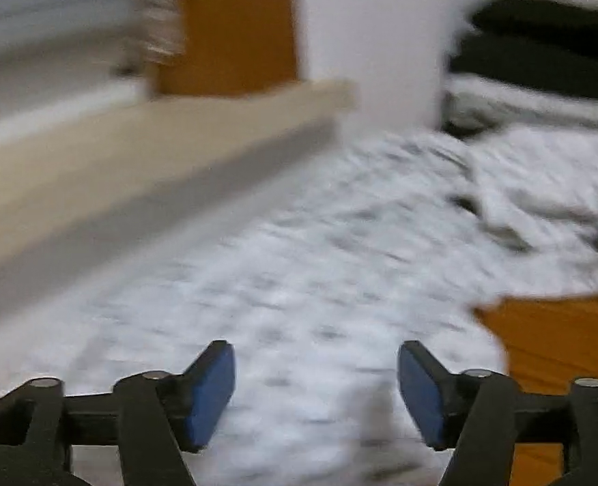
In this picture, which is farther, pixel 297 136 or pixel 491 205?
pixel 297 136

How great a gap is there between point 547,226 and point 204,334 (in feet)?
0.814

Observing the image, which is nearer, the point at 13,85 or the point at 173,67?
the point at 13,85

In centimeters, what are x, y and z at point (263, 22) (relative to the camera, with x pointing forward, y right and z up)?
(35.5, -2.8, 16.6)

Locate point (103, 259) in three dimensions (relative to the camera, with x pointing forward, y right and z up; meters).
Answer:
(0.315, -0.128, -0.011)

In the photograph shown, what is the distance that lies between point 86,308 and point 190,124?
0.139 metres

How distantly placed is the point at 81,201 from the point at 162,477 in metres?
0.216

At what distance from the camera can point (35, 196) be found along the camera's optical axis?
22.8cm

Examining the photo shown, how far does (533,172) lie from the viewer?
36.0cm

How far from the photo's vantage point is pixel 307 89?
39.0 cm

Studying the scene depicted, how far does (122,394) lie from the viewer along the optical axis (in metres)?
0.095

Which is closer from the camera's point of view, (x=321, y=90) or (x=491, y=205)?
(x=491, y=205)

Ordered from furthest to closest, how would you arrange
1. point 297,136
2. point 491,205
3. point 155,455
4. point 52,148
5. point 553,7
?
point 553,7
point 297,136
point 491,205
point 52,148
point 155,455

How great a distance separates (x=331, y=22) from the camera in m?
0.451

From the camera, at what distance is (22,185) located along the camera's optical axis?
24.1cm

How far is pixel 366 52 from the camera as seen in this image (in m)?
0.507

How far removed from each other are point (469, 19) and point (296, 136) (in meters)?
0.429

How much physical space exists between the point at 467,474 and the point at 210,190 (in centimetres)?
33.7

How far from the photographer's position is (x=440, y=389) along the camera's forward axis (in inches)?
4.34

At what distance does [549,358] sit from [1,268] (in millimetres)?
320

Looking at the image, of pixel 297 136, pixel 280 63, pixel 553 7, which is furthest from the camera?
pixel 553 7

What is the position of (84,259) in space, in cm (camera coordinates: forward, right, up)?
(30.4, -13.7, -1.1)

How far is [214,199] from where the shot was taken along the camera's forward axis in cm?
38.6
